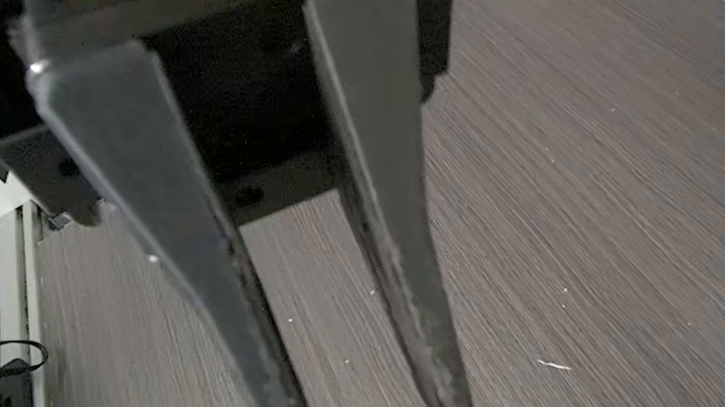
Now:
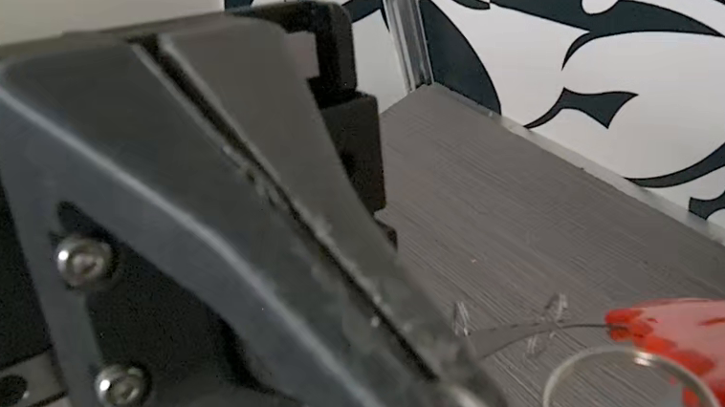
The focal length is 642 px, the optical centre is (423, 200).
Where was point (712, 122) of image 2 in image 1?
out of view
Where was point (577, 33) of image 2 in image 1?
out of view
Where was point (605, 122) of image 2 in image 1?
out of view
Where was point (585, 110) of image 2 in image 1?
out of view
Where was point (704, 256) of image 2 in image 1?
out of view
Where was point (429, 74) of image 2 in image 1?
out of view
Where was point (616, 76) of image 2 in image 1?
out of view
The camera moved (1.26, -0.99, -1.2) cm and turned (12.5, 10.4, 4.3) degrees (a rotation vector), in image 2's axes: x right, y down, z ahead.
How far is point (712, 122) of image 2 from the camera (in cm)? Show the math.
In image 1: out of view, so can't triangulate
Depth by eye ≈ 56.0 cm
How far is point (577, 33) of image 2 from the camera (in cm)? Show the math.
In image 1: out of view, so can't triangulate
Depth by eye ≈ 63.8 cm
